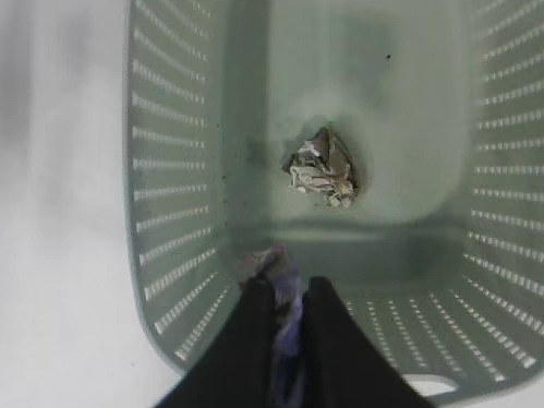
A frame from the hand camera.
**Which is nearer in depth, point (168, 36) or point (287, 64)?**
point (168, 36)

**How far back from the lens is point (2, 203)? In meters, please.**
around 0.280 m

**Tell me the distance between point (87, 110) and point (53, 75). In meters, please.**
around 0.025 m

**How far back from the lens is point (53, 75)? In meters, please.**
around 0.277 m

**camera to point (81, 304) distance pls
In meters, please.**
around 0.279 m

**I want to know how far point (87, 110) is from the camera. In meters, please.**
around 0.276 m

